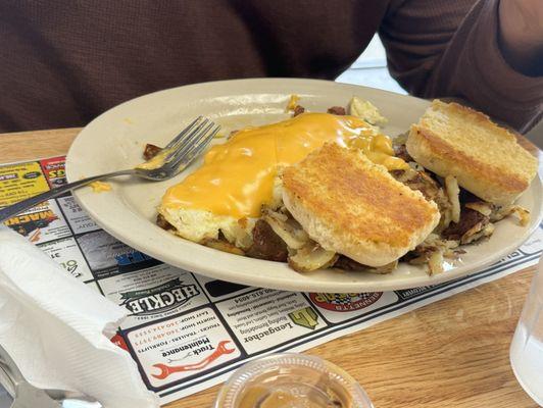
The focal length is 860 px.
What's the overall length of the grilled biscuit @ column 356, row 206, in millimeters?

87

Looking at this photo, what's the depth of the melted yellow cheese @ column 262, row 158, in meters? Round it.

0.55

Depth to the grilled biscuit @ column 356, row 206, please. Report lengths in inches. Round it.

19

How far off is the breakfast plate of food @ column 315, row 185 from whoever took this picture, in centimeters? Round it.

49

